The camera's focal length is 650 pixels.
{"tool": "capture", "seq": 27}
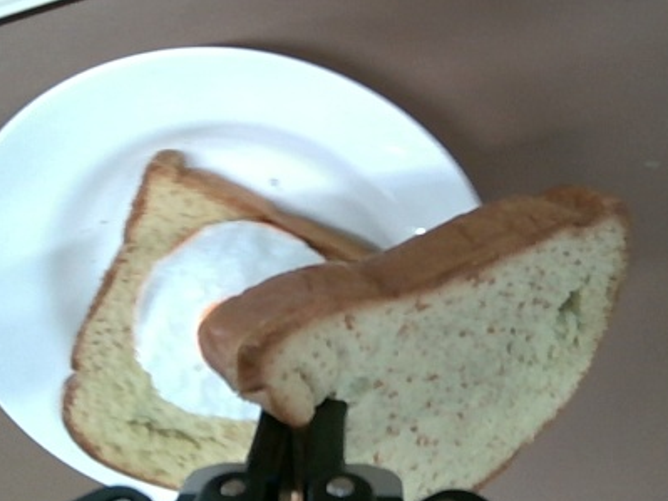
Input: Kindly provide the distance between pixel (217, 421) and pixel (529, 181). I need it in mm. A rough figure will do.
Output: 176 mm
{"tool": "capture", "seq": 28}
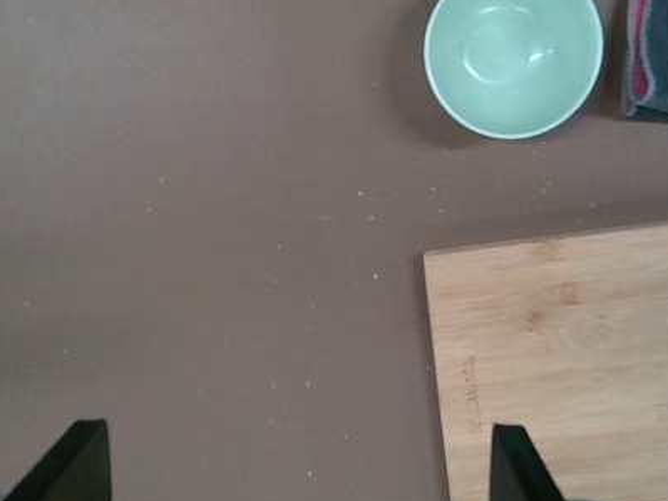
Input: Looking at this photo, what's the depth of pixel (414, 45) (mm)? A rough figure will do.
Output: 476 mm
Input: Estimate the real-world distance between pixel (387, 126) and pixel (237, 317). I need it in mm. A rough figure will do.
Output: 197 mm
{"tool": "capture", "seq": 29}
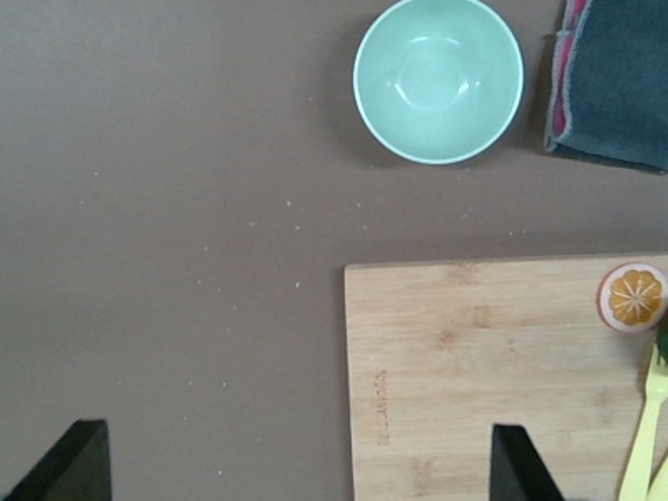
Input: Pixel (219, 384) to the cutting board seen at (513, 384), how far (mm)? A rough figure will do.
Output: 246 mm
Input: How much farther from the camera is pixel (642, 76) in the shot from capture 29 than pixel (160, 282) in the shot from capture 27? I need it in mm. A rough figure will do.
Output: 206 mm
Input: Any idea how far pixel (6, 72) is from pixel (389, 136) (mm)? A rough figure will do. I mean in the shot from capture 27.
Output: 156 mm
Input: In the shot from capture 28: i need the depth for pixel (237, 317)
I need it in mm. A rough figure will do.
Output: 537 mm
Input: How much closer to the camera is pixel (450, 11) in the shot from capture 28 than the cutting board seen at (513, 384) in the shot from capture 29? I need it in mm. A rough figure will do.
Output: 107 mm
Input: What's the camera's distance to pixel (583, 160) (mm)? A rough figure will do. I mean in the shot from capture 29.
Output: 506 mm
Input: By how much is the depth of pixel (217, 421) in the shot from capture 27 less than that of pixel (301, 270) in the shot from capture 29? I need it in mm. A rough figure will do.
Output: 237 mm
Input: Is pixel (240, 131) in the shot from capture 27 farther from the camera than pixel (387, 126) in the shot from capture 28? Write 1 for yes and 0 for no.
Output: 0
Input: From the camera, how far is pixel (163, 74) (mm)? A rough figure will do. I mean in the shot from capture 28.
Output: 490 mm
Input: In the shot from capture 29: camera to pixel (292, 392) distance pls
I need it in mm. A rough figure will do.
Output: 563 mm
